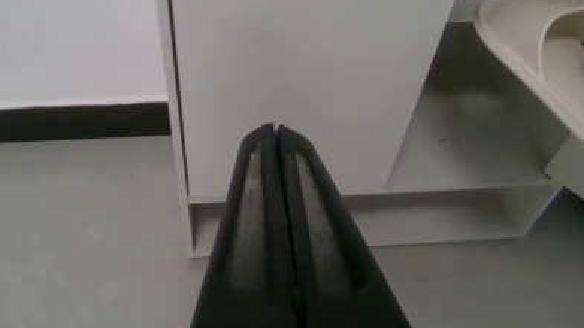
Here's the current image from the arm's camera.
pixel (194, 63) distance to camera: 39.4 cm
pixel (469, 202) depth: 72.8 cm
pixel (188, 48) camera range: 38.3 cm
which nearer pixel (305, 45) or pixel (489, 206): pixel (305, 45)
